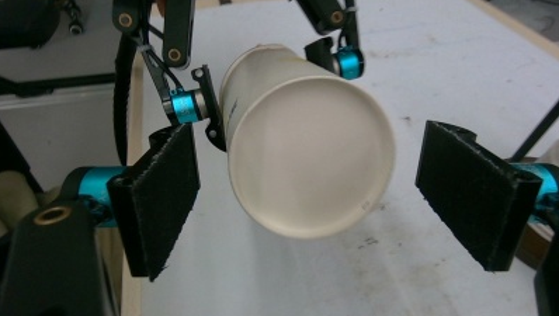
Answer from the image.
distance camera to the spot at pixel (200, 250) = 9 inches.
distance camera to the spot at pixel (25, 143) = 41 inches.
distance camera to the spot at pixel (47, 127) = 43 inches.
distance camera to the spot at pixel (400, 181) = 10 inches.
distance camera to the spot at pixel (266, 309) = 8 inches.
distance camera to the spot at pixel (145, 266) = 3 inches.
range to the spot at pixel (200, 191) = 10 inches.
